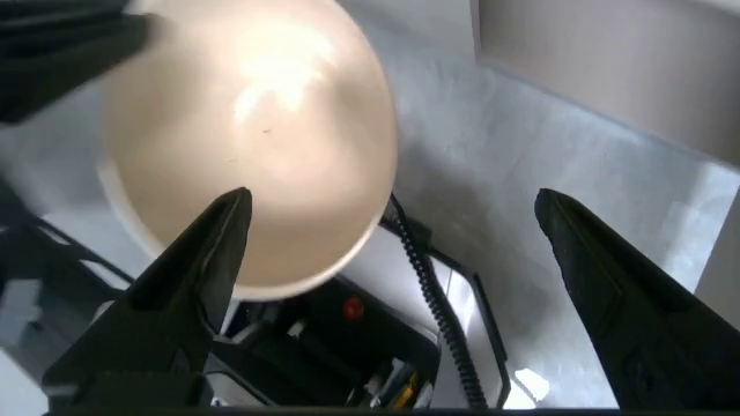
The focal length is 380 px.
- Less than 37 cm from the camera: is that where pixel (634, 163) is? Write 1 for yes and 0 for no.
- 0
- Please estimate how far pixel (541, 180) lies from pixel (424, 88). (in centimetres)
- about 28.0 cm
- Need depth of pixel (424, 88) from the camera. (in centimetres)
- about 73.4 cm
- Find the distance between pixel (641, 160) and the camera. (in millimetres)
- about 633 mm
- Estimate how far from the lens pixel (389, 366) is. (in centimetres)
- about 59.0 cm
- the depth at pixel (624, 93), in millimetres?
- about 452 mm
